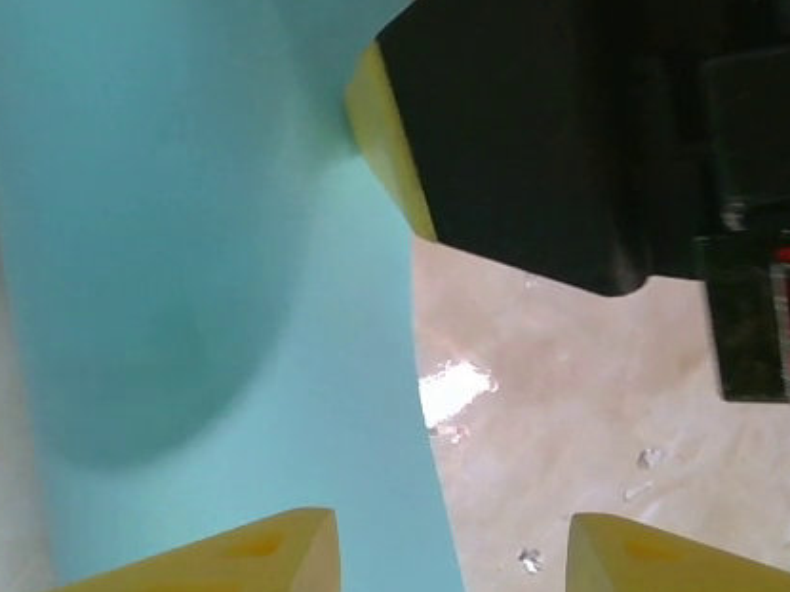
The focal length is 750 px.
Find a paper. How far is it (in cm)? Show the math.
Location: (176, 151)
Opposite edges: (8, 286), (410, 247)
Size in pixels = √((410 − 8)² + (286 − 247)²) = 404 px
Physical size ≈ 7.9 cm
Distance = focal length × physical size / size in pixels = 750 × 7.9 / 404 = 14.7 cm
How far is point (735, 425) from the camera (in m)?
0.238
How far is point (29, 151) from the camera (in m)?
0.129
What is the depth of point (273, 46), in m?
0.149
